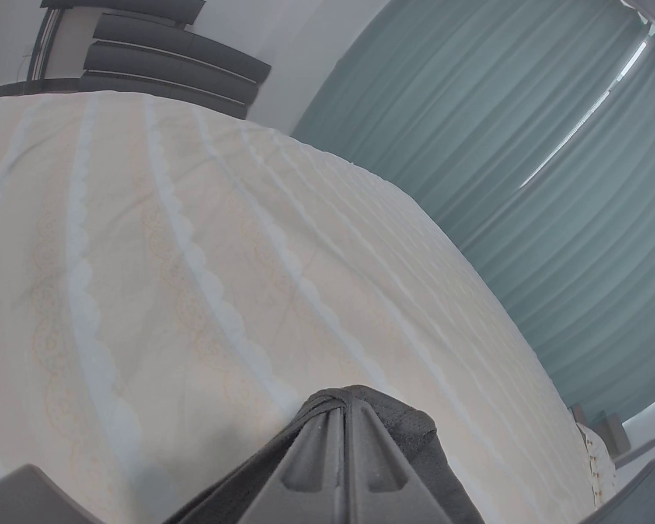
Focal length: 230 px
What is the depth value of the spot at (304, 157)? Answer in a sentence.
Relative to the camera, the spot at (304, 157) sits at a depth of 43.3 cm.
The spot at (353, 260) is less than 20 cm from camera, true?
no
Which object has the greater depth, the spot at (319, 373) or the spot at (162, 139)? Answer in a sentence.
Of the spot at (319, 373) and the spot at (162, 139), the one sitting further away is the spot at (162, 139).
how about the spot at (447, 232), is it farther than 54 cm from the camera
yes
